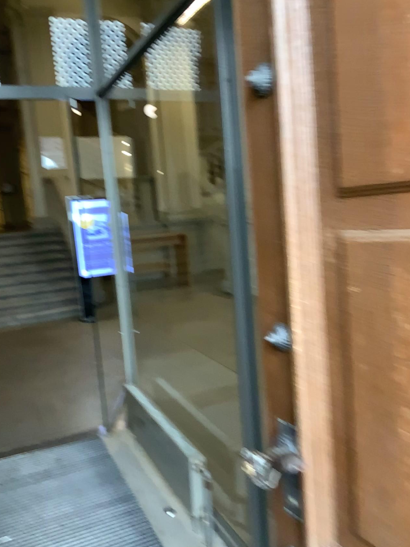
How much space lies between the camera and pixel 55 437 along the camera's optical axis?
3.65 metres

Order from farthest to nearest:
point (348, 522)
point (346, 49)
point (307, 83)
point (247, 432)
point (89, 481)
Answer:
1. point (89, 481)
2. point (247, 432)
3. point (348, 522)
4. point (307, 83)
5. point (346, 49)

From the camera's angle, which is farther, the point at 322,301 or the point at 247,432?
the point at 247,432

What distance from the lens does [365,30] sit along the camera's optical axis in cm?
80

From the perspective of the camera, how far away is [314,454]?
105 centimetres

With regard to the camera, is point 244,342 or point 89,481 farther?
point 89,481

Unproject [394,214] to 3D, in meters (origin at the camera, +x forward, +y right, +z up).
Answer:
(0.81, 0.30, 0.09)

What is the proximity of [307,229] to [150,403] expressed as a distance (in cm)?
237

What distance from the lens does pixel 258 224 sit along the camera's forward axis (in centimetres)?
111

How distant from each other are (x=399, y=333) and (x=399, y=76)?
388mm

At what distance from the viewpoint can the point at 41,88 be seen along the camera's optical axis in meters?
3.37

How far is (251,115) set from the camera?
1.09 meters

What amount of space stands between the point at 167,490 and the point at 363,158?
239cm

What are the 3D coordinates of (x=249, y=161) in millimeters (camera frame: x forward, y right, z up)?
(1154, 99, 249)

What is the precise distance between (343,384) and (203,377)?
388cm

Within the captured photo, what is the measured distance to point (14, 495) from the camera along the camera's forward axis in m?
2.92

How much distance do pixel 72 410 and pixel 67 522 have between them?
5.12 ft

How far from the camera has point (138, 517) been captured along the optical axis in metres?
2.59

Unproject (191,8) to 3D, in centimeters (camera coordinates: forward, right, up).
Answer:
(202, -5, 102)

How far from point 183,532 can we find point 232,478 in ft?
1.08

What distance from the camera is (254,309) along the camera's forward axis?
1680 mm

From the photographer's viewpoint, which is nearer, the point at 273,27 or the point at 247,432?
the point at 273,27

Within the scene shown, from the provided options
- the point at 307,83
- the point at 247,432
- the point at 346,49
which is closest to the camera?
the point at 346,49
